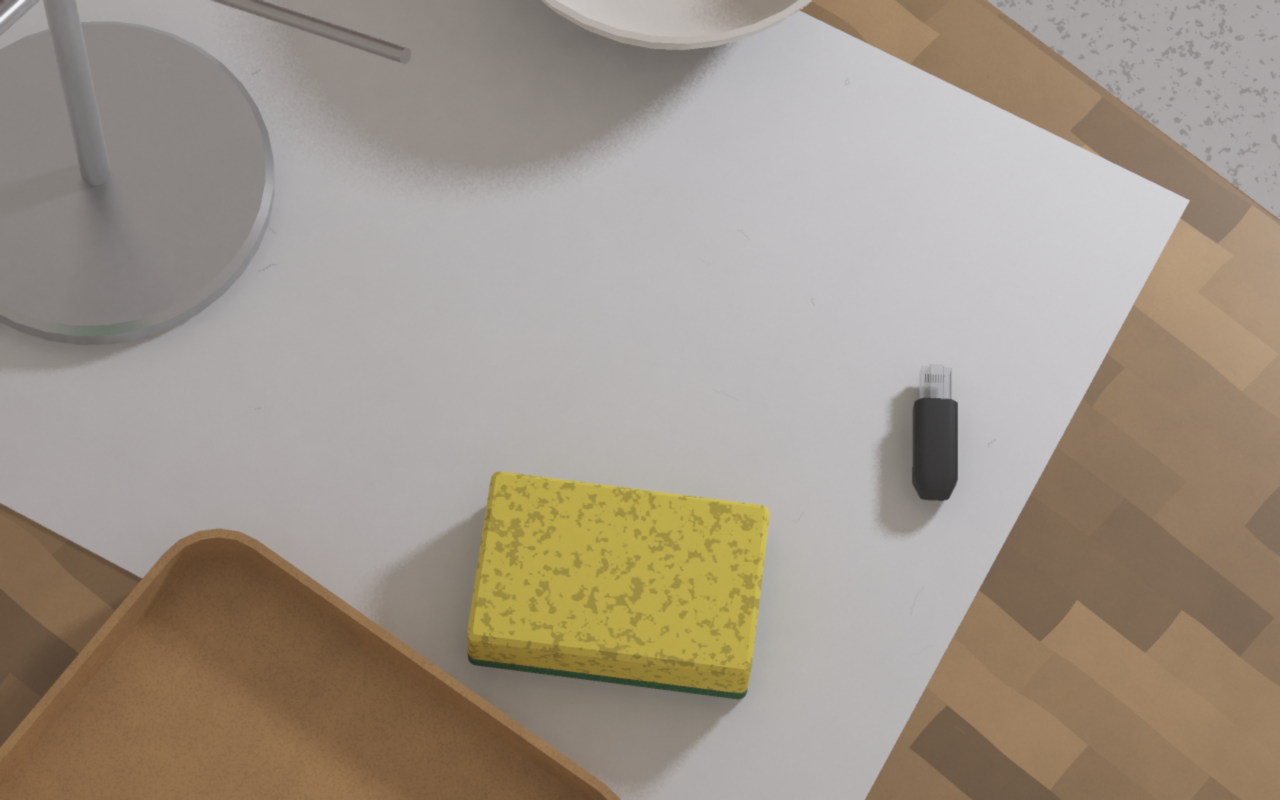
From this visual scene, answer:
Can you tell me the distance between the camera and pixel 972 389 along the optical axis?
1443 mm

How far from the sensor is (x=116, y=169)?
1.452 m

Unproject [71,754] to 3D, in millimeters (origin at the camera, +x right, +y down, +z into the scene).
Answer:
(-208, 130, 1367)

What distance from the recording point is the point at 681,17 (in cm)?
149.9

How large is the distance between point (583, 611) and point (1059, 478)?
19.7 centimetres

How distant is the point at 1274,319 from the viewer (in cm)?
146.1

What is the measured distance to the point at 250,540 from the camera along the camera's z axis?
4.533 feet

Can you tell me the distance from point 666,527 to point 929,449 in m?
0.108

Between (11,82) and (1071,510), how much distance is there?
17.53 inches

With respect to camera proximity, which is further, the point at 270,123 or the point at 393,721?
the point at 270,123

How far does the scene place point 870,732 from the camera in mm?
1385

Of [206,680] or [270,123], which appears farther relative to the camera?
[270,123]

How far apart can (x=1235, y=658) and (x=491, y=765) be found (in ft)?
0.925

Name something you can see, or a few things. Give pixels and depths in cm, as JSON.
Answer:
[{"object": "plug", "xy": [935, 435], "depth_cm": 141.8}]

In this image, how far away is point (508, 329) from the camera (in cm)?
144.6

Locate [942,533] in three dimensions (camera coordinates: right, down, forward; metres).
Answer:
(0.115, 0.051, 1.418)

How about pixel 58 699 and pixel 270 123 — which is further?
pixel 270 123

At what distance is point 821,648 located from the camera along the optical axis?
55.02 inches
